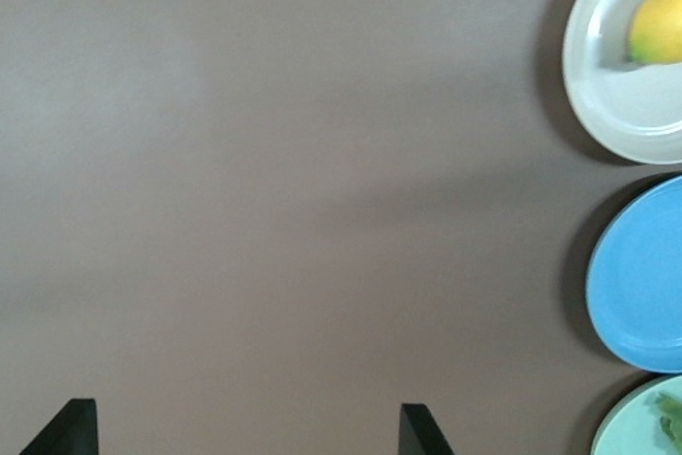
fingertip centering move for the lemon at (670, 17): 30.0 centimeters right and 20.3 centimeters up.
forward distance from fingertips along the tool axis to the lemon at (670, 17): 23.5 centimeters.
